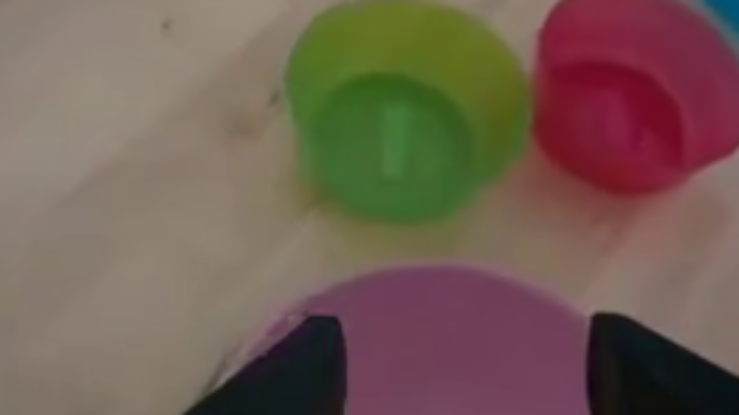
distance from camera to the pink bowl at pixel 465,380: 330 mm
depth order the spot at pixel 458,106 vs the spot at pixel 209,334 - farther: the spot at pixel 458,106
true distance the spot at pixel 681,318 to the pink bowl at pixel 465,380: 142 mm
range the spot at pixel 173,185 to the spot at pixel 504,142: 165 mm
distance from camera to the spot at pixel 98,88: 422 mm
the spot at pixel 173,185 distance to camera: 401 mm
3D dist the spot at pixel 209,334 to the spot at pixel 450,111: 175 mm
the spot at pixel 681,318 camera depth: 409 mm
